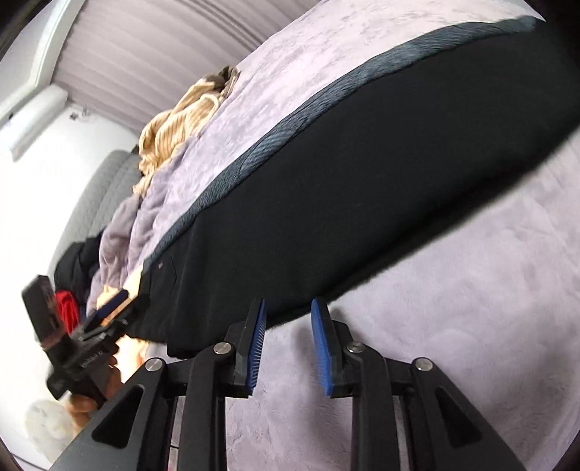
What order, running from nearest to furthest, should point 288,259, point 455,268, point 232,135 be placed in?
point 455,268 < point 288,259 < point 232,135

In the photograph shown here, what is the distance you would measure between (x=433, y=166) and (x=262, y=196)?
14.2 cm

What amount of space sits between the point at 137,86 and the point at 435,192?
2.360m

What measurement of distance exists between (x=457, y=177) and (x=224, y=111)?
0.651 metres

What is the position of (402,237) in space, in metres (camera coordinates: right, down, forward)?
(0.058, 0.000, 0.108)

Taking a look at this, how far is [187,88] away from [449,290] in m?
2.156

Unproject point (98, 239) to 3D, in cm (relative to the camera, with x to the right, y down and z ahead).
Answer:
(-94.5, 0.6, 84.2)

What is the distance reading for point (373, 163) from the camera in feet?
0.421

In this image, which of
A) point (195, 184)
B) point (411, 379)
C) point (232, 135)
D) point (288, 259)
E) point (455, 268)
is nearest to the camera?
point (411, 379)

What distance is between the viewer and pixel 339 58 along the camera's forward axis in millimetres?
251

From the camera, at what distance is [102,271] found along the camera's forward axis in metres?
0.654

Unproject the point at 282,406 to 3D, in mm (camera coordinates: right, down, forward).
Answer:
(-4, 102, 110)

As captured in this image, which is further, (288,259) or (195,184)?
(195,184)

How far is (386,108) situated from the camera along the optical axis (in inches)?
5.35

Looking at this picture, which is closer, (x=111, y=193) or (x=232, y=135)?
(x=232, y=135)

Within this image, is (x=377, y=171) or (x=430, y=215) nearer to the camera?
(x=430, y=215)

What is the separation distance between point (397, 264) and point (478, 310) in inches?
1.88

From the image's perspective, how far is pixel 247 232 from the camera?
0.197m

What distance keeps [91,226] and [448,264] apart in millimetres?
1730

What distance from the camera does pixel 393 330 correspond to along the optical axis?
0.092 meters

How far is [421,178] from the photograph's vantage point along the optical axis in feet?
0.337

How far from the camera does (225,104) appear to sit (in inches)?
25.06

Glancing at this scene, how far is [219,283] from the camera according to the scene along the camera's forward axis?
0.645 ft
